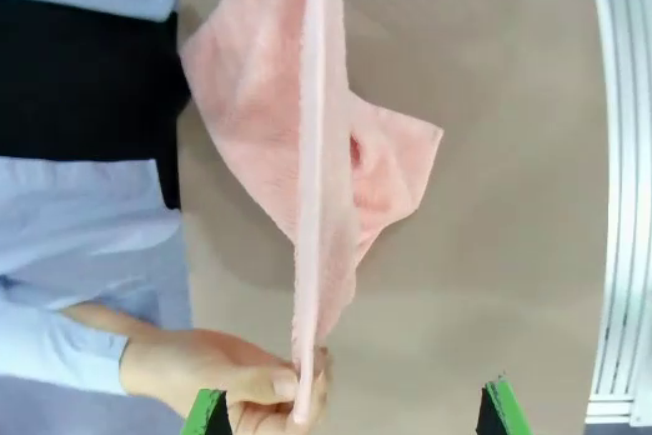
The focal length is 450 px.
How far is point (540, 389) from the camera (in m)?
0.581
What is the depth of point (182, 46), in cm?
57.4
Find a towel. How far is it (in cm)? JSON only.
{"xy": [260, 55], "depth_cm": 41.0}
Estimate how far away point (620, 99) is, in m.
0.602
